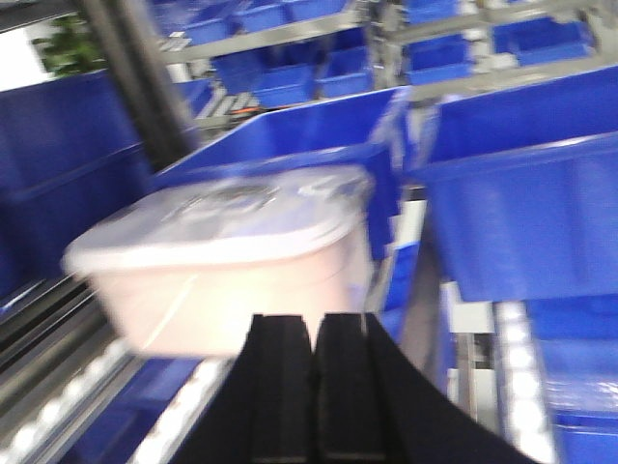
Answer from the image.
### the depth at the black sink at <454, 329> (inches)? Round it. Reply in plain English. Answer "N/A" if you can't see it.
N/A

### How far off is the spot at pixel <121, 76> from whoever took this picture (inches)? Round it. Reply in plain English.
About 33 inches from the camera.

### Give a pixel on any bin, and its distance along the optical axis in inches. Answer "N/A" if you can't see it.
<223, 262>, 17 inches

